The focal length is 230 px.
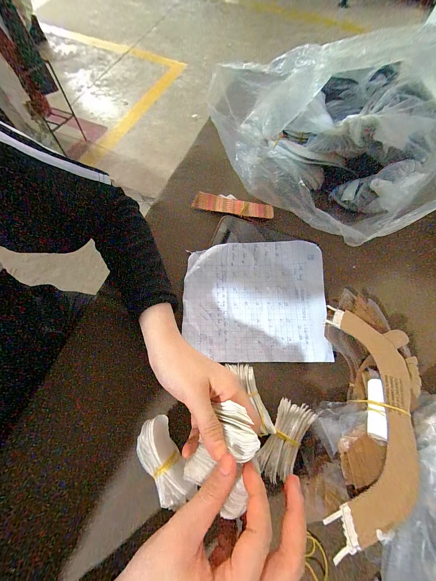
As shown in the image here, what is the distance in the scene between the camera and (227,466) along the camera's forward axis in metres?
0.173

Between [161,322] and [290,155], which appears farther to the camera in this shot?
[290,155]

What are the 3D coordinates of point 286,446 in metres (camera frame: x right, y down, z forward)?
(0.074, 0.171, 0.253)

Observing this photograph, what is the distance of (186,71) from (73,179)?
67.22 inches

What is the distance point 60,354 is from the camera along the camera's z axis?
1.114 ft

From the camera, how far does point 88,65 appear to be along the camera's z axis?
1486mm

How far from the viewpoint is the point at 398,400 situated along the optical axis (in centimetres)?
22.6

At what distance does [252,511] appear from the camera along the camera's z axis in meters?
0.160

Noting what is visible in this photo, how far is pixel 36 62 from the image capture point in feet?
3.616

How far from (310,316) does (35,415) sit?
0.401m

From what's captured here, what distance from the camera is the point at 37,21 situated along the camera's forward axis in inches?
67.35

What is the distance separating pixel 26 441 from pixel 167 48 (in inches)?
73.20

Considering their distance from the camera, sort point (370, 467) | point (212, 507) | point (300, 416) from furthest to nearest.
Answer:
point (300, 416)
point (370, 467)
point (212, 507)

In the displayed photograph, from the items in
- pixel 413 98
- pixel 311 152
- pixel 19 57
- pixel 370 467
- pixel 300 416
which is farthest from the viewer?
pixel 19 57

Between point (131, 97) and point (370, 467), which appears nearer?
point (370, 467)

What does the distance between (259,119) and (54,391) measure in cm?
53.4

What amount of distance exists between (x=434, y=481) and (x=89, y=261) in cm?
118.5

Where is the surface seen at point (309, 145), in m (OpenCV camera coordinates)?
(0.148, -0.236, 0.377)

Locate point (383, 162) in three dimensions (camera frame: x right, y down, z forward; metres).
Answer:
(0.239, -0.186, 0.336)

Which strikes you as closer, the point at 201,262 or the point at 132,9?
the point at 201,262

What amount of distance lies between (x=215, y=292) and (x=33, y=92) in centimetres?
156.8

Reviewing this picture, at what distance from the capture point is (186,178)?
0.409 metres

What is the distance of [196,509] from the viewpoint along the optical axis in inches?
6.21
